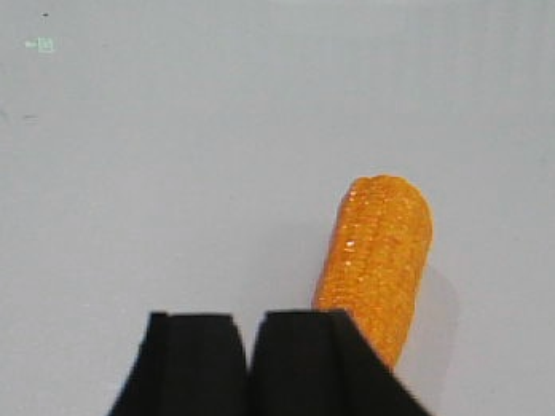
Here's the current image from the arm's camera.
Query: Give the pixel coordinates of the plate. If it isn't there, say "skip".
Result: skip
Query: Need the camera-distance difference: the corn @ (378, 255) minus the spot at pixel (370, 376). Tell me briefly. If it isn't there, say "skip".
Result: Looks like 23.8 cm.
